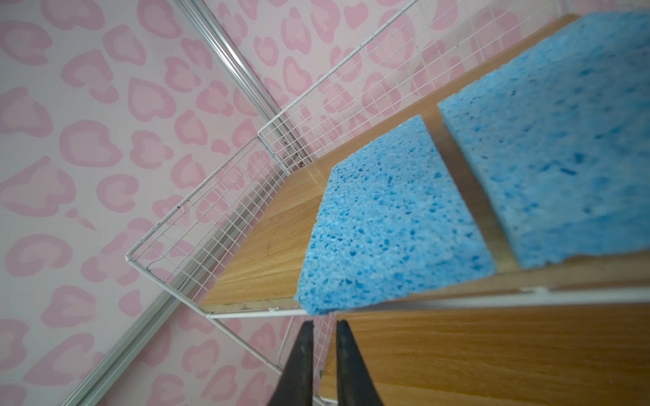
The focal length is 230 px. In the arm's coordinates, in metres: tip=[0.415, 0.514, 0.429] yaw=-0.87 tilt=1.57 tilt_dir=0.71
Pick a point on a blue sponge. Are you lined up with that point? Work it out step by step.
Blue sponge: pixel (396, 243)
Where the gripper would land if it went straight down: (320, 333)
Offset right in the image ~ 0.044 m
Offset up in the image ~ 0.010 m
Image right, in the arm's axes = (cos(yaw), sin(yaw)) = (cos(-0.87), sin(-0.87)) = (0.645, -0.764)
Image up, in the arm's axes = (-sin(yaw), cos(yaw)) = (0.764, 0.645)
Move = offset right * image right + offset up * image up = 0.044 * (0.645, -0.764) + 0.010 * (0.764, 0.645) = (0.036, -0.027) m
Target = tip + move = (0.415, 0.514) + (0.036, -0.027) = (0.451, 0.487) m
Length of the move = sqrt(0.036**2 + (-0.027)**2) = 0.045 m
Lined up (within 0.02 m)? 0.045 >= 0.02, so no
